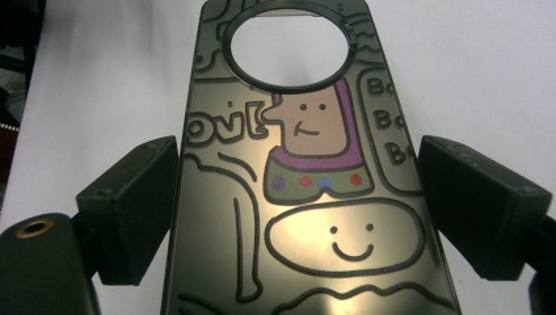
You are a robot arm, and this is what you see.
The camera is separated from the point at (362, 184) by 0.079 metres.
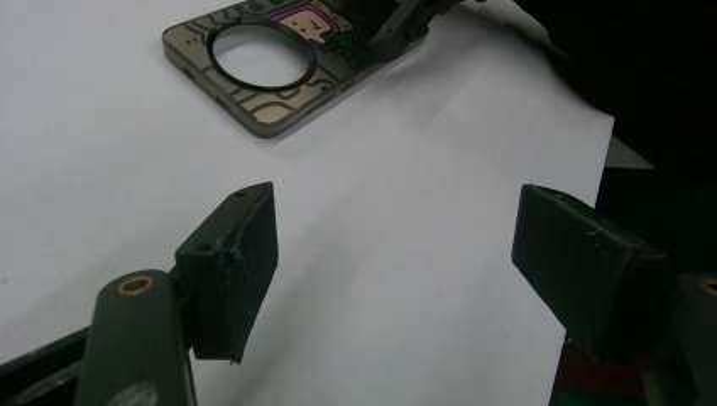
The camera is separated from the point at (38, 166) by 0.139 metres.
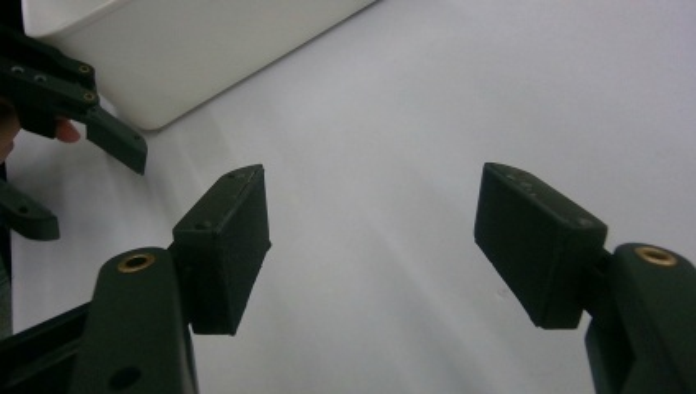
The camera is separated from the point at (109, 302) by 0.061 metres.
